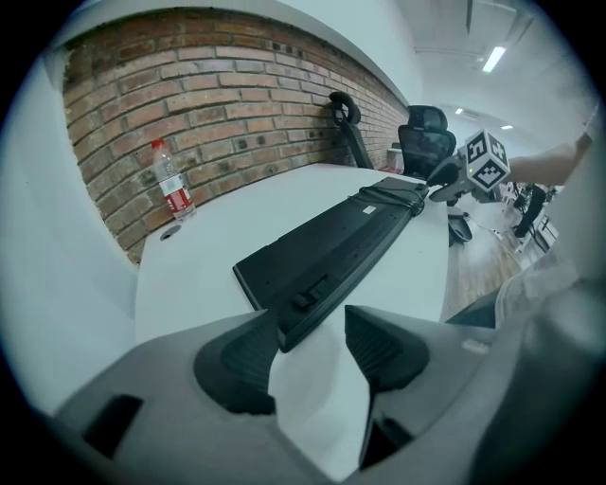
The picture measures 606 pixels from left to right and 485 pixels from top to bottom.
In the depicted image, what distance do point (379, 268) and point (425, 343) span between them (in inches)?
5.44

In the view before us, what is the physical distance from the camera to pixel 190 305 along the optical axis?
0.15 metres

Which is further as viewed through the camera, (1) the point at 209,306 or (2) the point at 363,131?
(2) the point at 363,131

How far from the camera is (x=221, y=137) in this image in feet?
1.20

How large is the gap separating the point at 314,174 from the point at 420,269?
1.569ft

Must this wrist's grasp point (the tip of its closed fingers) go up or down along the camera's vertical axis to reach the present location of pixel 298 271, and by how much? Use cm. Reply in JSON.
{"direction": "up", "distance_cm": 2.1}

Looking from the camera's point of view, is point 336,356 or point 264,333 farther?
point 336,356

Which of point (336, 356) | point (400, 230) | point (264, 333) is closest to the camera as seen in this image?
point (264, 333)

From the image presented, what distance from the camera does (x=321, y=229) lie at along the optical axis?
0.672ft

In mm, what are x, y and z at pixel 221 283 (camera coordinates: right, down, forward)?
(-115, 58, 172)

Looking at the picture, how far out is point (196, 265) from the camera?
0.659 feet

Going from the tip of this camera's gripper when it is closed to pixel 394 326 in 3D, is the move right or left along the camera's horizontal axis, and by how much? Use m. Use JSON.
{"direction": "right", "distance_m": 0.031}

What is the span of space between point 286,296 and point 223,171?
1.602ft

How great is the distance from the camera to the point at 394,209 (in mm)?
227

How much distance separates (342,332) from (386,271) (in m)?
0.10

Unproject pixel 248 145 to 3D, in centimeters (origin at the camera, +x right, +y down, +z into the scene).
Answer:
(-21.1, -34.5, 44.3)

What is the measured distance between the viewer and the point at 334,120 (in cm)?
65.1

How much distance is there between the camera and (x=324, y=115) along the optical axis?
620mm

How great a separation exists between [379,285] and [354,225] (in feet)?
0.29

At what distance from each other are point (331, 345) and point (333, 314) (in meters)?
0.03

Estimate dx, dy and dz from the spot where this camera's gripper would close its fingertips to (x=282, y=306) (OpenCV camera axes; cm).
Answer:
(-3.0, 0.6, 1.0)

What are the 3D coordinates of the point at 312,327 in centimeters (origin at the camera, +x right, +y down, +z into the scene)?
(0.6, 8.2, 12.3)

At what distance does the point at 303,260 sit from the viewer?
5.93 inches

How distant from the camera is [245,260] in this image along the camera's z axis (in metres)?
0.18

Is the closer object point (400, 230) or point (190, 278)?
point (190, 278)

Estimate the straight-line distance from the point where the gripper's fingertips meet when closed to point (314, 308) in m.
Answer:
0.02

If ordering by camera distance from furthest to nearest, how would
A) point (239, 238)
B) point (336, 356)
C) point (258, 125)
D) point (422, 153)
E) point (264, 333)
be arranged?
point (422, 153) → point (258, 125) → point (239, 238) → point (336, 356) → point (264, 333)
